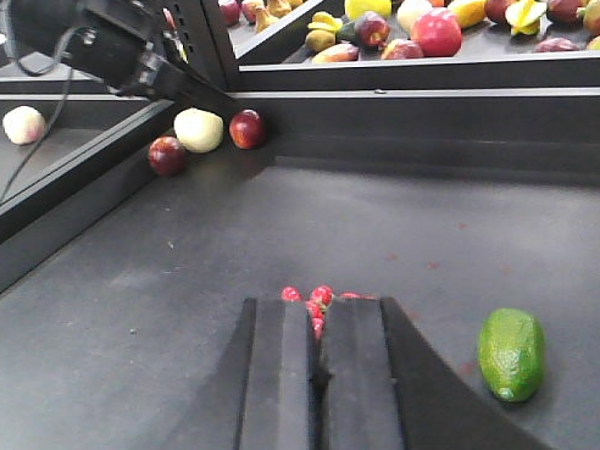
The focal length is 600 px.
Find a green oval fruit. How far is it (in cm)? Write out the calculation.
Position in the image: (512, 359)
Edge pixels: (511, 309), (511, 401)
Size in pixels = 401 - 309 = 92 px
Physical size ~ 7.4 cm
Depth = focal length * physical size / size in pixels = 600 * 7.4 / 92 = 48.3 cm
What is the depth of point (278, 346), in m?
0.098
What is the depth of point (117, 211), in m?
0.912
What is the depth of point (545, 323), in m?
0.535
